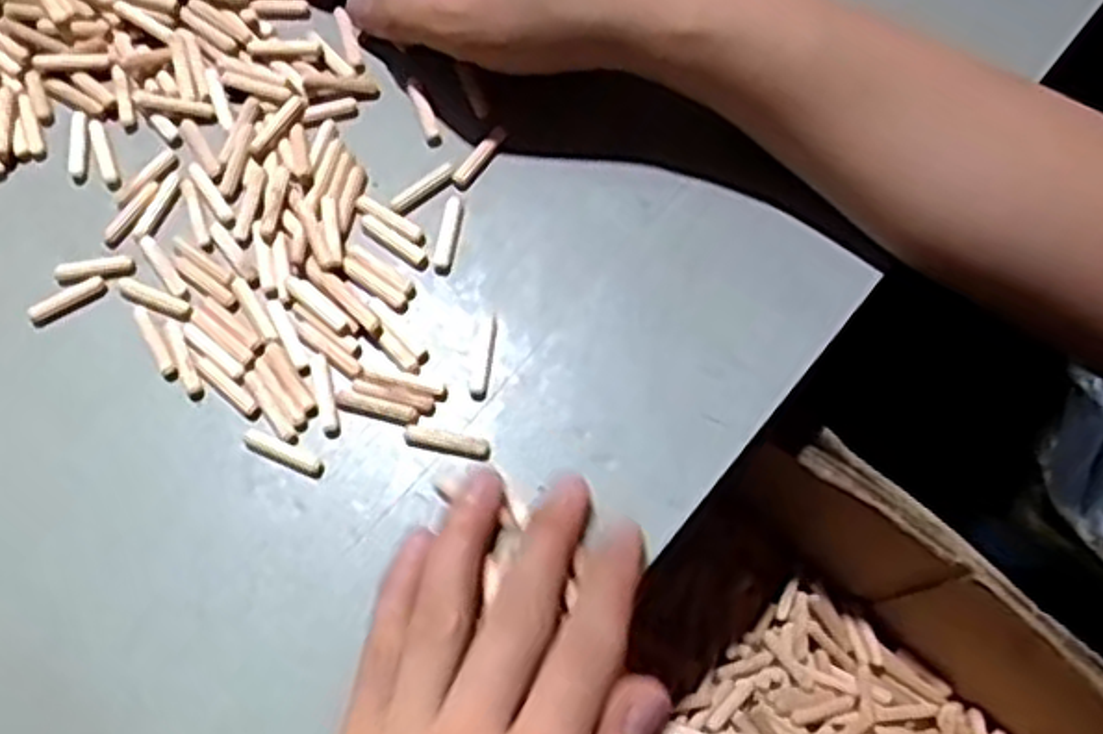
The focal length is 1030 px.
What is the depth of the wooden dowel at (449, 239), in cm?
38.2
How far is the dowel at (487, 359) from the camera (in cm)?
36.5
